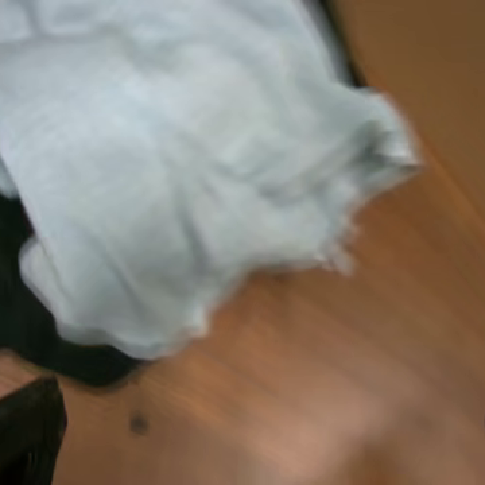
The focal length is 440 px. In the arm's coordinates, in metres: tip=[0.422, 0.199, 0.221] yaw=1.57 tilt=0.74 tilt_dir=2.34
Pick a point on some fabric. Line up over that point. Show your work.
Fabric: pixel (175, 134)
Spot straight below the gripper: (143, 330)
Error right in the image: about 0.003 m
Error up in the image: about 0.075 m
Image right, in the arm's axes = (cos(yaw), sin(yaw)) = (cos(1.57), sin(1.57)) = (0.001, 1.000)
Image up, in the arm's axes = (-sin(yaw), cos(yaw)) = (-1.000, 0.001)
Move = error right * image right + error up * image up = 0.003 * (0.001, 1.000) + 0.075 * (-1.000, 0.001) = (-0.075, 0.003) m
Target = tip + move = (0.422, 0.199) + (-0.075, 0.003) = (0.347, 0.202) m
Length of the move = sqrt((-0.075)^2 + 0.003^2) = 0.075 m
Lined up to begin with (within 0.02 m)? 0.075 >= 0.02, so no
